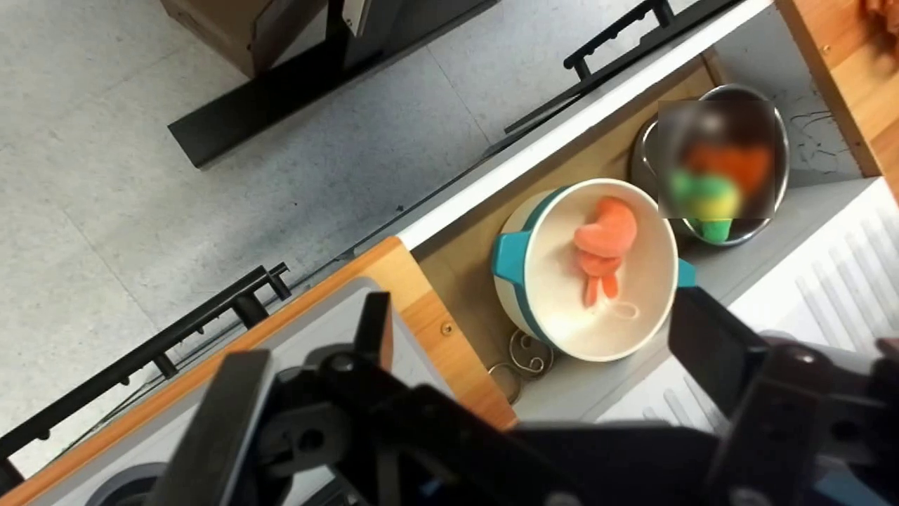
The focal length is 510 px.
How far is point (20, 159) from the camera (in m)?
0.710
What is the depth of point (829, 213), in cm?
37.8
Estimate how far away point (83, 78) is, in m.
0.731
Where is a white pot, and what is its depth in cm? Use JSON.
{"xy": [558, 282], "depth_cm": 40.1}
